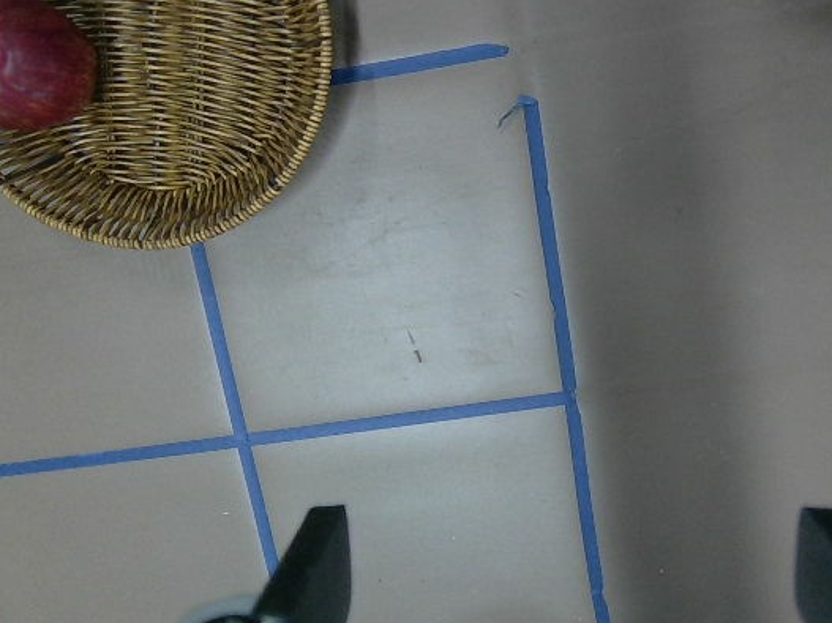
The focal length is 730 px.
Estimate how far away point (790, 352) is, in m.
0.493
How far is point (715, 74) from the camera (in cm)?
46.0
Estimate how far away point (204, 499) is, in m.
0.533
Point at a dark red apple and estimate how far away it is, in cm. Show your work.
Pixel: (41, 62)
Opposite edges: (42, 0), (42, 128)
Size in pixels = 128 − 0 = 128 px
True size ≈ 7.5 cm
Depth = focal length × true size ÷ size in pixels = 730 × 7.5 ÷ 128 = 42.8 cm
